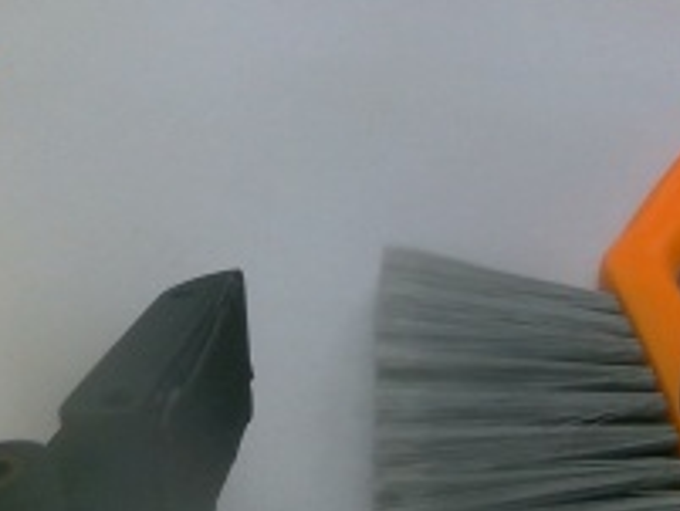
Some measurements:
Depth check: which is nearer the camera, the surface at column 651, row 181 or the surface at column 248, row 79? Format: JSON
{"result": "surface at column 651, row 181"}
Could you estimate how far the surface at column 99, row 133 is from the camera (centimetres)? Format: JSON
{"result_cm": 28.7}
Need depth of the surface at column 353, row 431 from the camera. (Unit: centimetres) Format: JSON
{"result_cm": 17.1}
Say whether the surface at column 499, row 285 sits closer to the lens than the surface at column 482, row 113 does. Format: JSON
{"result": true}
Next, the distance between the surface at column 499, row 285 and the surface at column 248, row 79. (Unit: centimetres) Format: JSON
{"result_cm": 16.5}
